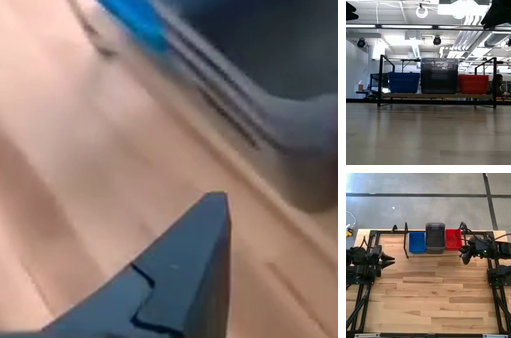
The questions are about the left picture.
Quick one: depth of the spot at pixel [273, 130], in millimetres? about 265 mm
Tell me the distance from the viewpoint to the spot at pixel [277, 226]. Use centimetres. about 40 cm
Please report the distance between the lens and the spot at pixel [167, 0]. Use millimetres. about 314 mm
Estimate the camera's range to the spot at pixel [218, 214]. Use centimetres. about 9 cm
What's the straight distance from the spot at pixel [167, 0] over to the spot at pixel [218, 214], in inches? about 10 in
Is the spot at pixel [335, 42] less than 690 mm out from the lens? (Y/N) Y
